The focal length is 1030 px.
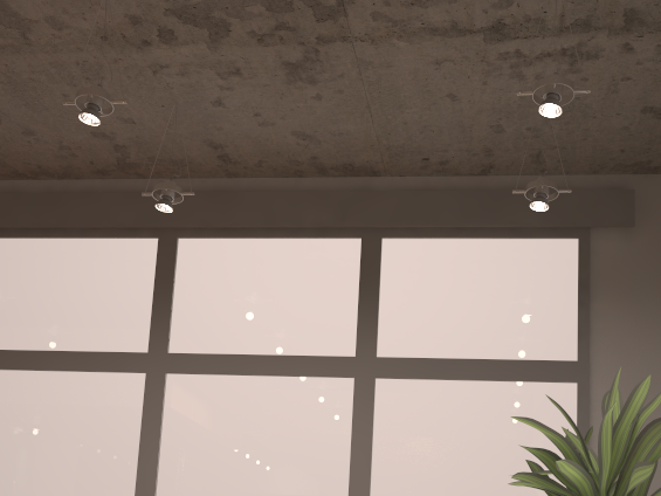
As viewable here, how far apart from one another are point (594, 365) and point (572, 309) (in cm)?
28

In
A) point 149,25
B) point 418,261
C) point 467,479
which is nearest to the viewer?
point 149,25

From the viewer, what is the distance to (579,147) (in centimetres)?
469

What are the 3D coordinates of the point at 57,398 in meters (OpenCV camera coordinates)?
(-1.34, 0.73, 5.00)

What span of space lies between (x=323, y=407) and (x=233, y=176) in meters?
1.26

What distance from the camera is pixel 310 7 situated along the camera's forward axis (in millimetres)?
3750

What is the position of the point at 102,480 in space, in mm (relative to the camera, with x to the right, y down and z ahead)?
(-1091, 1103, 4831)

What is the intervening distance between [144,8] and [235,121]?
2.96ft

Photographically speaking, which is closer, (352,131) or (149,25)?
(149,25)

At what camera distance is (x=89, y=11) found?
3.85 m

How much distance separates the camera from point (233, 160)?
5044mm

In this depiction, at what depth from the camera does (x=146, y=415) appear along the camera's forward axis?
4.90 m

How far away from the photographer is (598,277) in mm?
4794

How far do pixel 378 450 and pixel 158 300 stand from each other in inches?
52.1

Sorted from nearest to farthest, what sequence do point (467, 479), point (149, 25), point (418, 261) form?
1. point (149, 25)
2. point (467, 479)
3. point (418, 261)

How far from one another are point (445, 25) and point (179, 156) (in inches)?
66.9

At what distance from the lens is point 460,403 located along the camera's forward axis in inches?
185

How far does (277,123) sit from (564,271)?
148 centimetres

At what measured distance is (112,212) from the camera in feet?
17.2

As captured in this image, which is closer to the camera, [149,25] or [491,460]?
[149,25]

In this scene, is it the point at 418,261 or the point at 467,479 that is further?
the point at 418,261

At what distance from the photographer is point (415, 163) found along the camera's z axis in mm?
4952

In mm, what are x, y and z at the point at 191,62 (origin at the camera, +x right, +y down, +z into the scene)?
(-544, -717, 4166)
